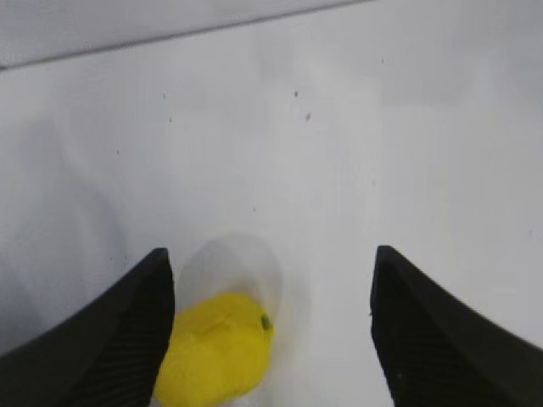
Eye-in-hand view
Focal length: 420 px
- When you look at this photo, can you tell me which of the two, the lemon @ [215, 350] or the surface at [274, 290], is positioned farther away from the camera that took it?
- the surface at [274, 290]
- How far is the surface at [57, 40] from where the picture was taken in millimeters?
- 262 mm
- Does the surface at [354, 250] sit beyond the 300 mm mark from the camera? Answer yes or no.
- no
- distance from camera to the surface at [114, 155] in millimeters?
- 260 mm
